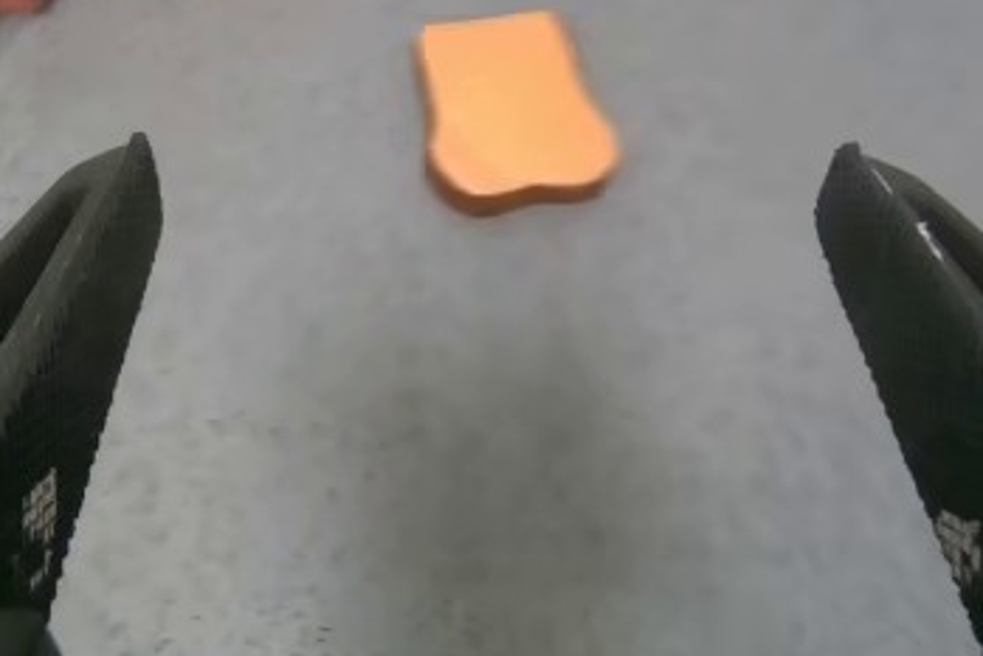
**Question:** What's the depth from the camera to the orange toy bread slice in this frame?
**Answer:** about 466 mm

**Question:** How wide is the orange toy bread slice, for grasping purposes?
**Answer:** about 85 mm

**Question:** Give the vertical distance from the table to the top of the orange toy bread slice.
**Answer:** about 22 mm

